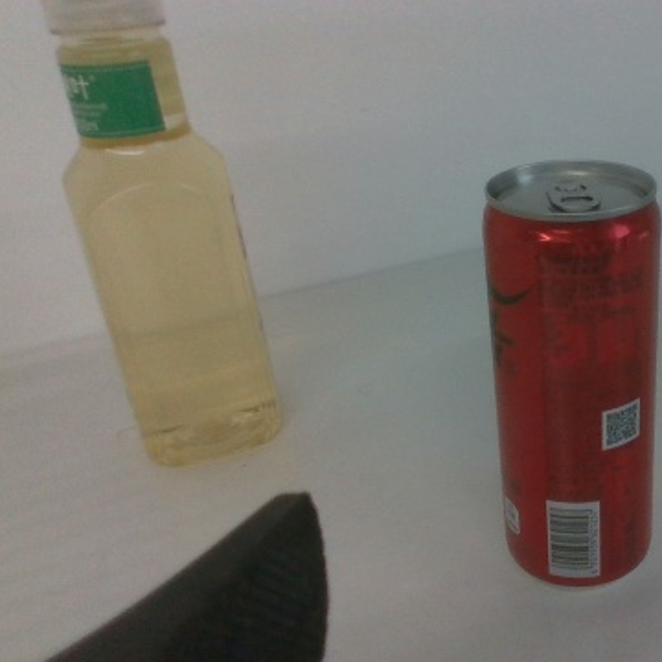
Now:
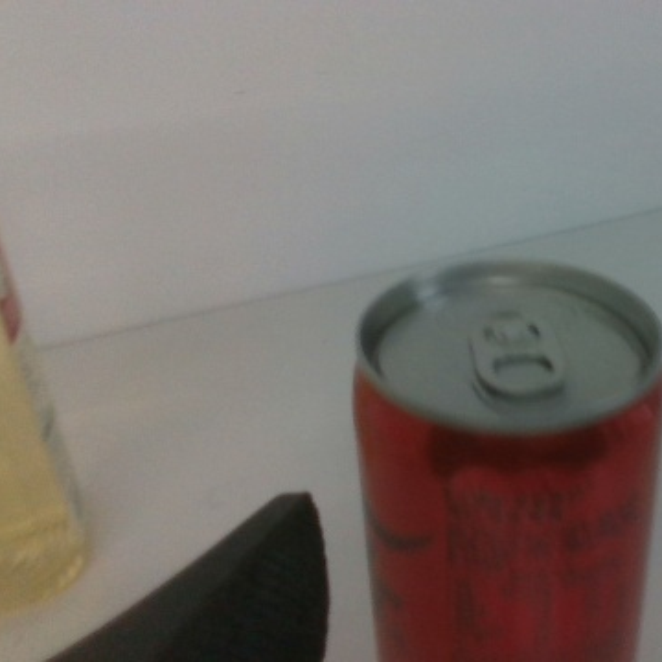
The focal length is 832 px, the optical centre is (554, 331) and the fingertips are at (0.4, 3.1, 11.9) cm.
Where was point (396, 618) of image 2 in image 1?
[509, 351]
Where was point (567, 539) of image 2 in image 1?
[603, 287]
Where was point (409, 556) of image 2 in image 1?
[516, 307]
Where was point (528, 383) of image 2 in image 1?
[579, 205]
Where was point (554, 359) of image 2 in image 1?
[593, 197]
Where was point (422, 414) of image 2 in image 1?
[520, 215]
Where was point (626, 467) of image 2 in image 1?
[635, 250]
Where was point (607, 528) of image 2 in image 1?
[627, 286]
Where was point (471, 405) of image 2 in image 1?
[548, 213]
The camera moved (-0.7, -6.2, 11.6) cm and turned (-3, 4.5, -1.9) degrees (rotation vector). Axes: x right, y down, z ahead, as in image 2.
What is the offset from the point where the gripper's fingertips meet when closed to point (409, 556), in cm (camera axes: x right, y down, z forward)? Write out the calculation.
Same point in image 1: (516, 307)
Lens distortion: small
With the camera's turn undone = (516, 307) rotated by (3, -4.5, 1.9) degrees = (451, 261)
Parallax in y = 261 - 556 = -295 px
Pixels from centre = 261 - 331 = -70 px
Depth = (focal length * move down - pixels from centre * move ahead) / parallax = (832 * (-6.2) - (-70) * 11.6) / (-295) = (-5158.4 - (-812)) / (-295) = -4346.4 / (-295) = 14.7 cm
Right of the camera = (x - centre x) * depth / focal length = (409 - 554) * 14.7 / 832 = -2.6 cm
Down from the camera = (y - centre y) * depth / focal length = (556 - 331) * 14.7 / 832 = 4.0 cm
Offset = (right, down, depth) - fingertips = (-2.6, 4.0, 14.7) - (0.4, 3.1, 11.9) = (-3.0, 0.9, 2.8) cm
If I closed now, would that point be between the fingertips? no
